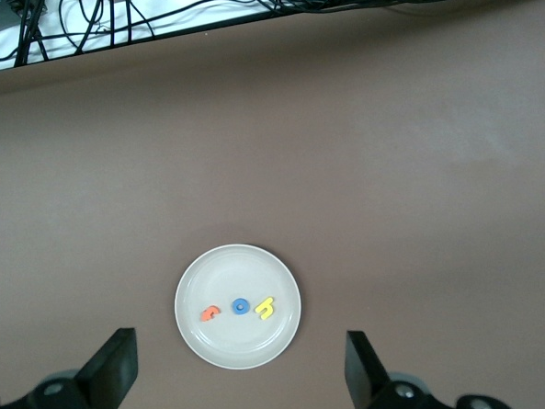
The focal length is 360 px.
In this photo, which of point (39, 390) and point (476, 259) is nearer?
point (39, 390)

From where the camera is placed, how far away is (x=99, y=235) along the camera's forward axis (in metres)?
0.579

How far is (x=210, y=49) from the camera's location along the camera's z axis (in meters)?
0.583

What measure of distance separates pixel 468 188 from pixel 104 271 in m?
0.612

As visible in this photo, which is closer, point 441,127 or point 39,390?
point 39,390

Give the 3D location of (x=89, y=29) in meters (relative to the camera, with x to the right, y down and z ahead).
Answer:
(-0.300, -0.287, 0.578)

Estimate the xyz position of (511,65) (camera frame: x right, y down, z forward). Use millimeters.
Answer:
(390, -227, 584)

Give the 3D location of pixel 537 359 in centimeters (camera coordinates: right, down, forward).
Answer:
(43.1, 25.3, 57.7)

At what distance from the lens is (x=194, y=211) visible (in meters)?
0.580

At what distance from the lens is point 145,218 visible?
1.901 ft

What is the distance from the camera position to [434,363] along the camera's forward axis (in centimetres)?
57.6

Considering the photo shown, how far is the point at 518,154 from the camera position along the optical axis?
22.91 inches

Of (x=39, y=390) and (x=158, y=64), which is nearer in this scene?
(x=39, y=390)

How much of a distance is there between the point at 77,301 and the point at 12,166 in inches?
9.82

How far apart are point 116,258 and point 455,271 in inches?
21.88

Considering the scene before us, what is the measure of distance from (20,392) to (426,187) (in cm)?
75.3

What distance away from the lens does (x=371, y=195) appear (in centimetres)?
58.1

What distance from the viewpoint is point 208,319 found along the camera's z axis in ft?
1.874

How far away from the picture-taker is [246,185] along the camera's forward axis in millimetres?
580

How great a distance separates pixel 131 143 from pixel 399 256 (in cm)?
47.5

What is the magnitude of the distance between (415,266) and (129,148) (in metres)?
0.507
